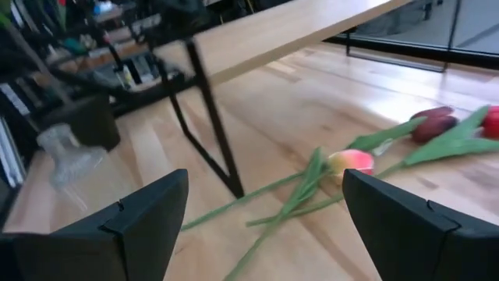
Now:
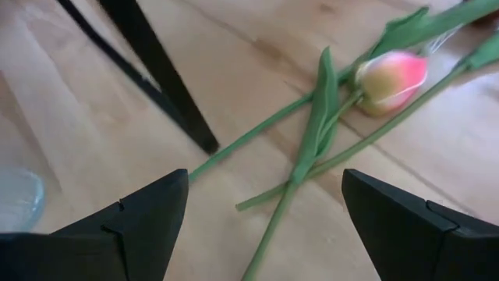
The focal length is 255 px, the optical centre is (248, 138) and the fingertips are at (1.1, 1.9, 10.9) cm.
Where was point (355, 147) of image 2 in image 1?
[326, 202]
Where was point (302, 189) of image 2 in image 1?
[288, 221]
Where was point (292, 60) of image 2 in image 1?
[299, 154]
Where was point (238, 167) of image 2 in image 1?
[252, 208]
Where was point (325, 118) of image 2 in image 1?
[306, 180]
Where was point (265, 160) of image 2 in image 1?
[269, 204]
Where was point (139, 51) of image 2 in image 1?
[218, 138]
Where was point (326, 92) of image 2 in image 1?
[309, 168]
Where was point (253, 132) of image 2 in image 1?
[264, 188]
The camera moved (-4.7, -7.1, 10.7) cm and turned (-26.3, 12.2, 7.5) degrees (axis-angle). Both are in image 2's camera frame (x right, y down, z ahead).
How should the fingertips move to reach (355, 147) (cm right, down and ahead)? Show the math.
In image 1: (326, 202)
Lens distortion: small
Corrected for the turn = (326, 202) rotated by (26.3, -12.2, -7.5) degrees = (268, 76)
Disparity in x = 268 - 355 = -87 px
Pixels from centre = 268 - 248 = 20 px
Depth = (focal length * move right - pixels from centre * move ahead) / disparity = (255 * (-4.7) - 20 * 10.7) / (-87) = (-1198.5 - 214) / (-87) = -1412.5 / (-87) = 16.2 cm
Right of the camera = (x - centre x) * depth / focal length = (355 - 248) * 16.2 / 255 = 6.8 cm
Down from the camera = (y - centre y) * depth / focal length = (147 - 138) * 16.2 / 255 = 0.6 cm
From the fingertips = (right, down, depth) - fingertips = (6.8, 0.6, 16.2) - (1.1, 1.9, 10.9) = (5.7, -1.3, 5.3) cm
Would the fingertips close on that exact spot? no
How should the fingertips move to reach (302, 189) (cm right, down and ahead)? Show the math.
In image 1: (288, 221)
Lens distortion: small
Corrected for the turn = (288, 221) rotated by (26.3, -12.2, -7.5) degrees = (235, 98)
Disparity in y = 98 - 189 = -91 px
Pixels from centre = 98 - 138 = -40 px
Depth = (focal length * move down - pixels from centre * move ahead) / disparity = (255 * (-7.1) - (-40) * 10.7) / (-91) = (-1810.5 - (-428)) / (-91) = -1382.5 / (-91) = 15.2 cm
Right of the camera = (x - centre x) * depth / focal length = (302 - 248) * 15.2 / 255 = 3.2 cm
Down from the camera = (y - centre y) * depth / focal length = (189 - 138) * 15.2 / 255 = 3.0 cm
From the fingertips = (right, down, depth) - fingertips = (3.2, 3.0, 15.2) - (1.1, 1.9, 10.9) = (2.1, 1.1, 4.3) cm
Would the fingertips close on that exact spot? no
